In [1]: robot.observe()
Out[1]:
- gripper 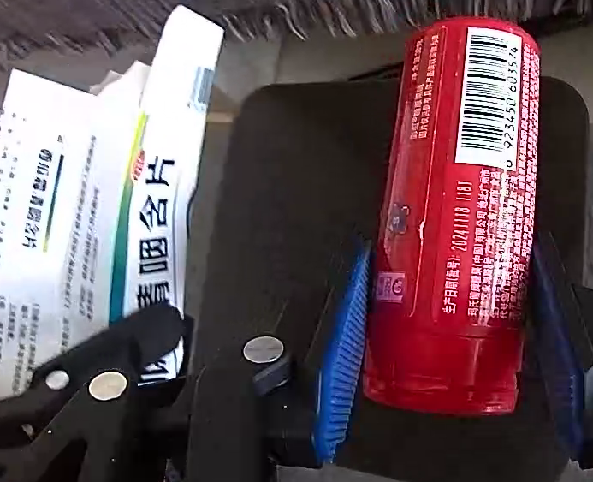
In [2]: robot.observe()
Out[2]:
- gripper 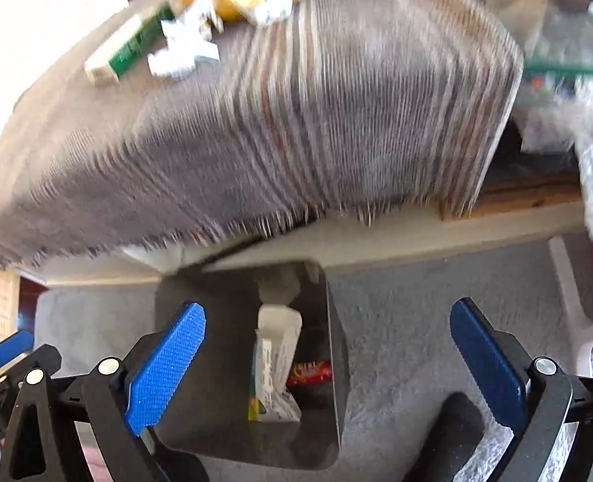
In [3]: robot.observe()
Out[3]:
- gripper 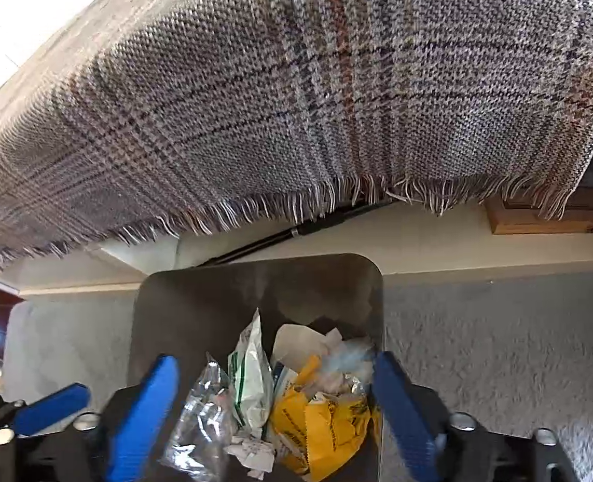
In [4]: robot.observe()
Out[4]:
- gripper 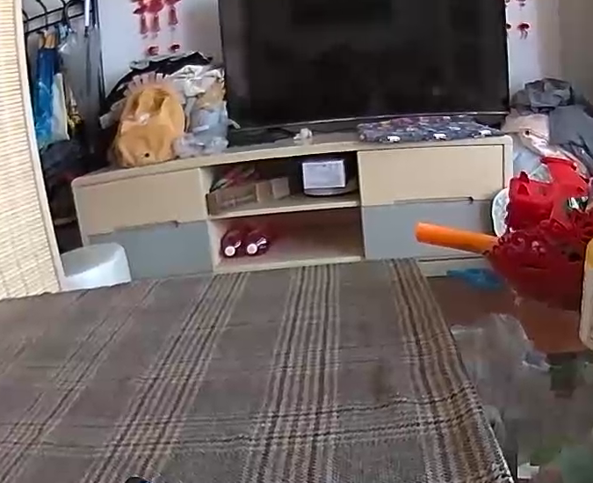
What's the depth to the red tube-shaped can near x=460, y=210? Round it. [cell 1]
~0.10 meters
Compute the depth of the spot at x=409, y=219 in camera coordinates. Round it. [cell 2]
~0.45 meters
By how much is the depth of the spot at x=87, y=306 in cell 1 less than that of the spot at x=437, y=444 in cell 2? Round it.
0.18 meters
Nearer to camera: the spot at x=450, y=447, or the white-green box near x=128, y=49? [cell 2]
The white-green box near x=128, y=49
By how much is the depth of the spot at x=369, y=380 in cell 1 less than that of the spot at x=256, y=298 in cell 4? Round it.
0.53 meters
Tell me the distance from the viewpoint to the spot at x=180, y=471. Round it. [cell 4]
~0.34 meters
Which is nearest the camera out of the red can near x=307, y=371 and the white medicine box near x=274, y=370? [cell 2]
The white medicine box
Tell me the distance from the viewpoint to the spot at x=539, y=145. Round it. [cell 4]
~1.72 meters
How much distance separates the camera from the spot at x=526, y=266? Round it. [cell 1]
~0.11 meters
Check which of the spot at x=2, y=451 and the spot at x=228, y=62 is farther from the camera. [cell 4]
The spot at x=228, y=62
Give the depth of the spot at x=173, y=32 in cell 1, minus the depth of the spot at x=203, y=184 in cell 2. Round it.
-0.07 meters
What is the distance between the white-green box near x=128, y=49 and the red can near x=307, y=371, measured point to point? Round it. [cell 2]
~0.47 meters
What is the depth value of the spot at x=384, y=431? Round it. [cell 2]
~0.39 meters
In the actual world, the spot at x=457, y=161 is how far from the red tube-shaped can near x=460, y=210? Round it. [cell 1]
~0.01 meters
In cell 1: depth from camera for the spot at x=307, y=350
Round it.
~0.09 meters
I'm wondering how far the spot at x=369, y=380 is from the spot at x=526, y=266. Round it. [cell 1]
~0.04 meters
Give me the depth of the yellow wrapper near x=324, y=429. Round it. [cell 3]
~0.23 meters
